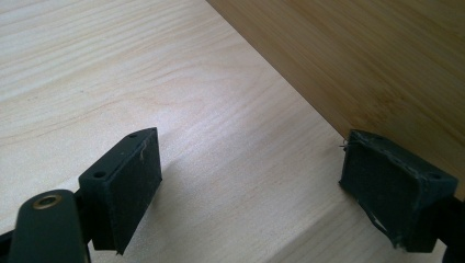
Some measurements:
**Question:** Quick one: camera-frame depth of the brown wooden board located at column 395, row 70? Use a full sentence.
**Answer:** The estimated depth of the brown wooden board located at column 395, row 70 from the camera is 0.073 meters.

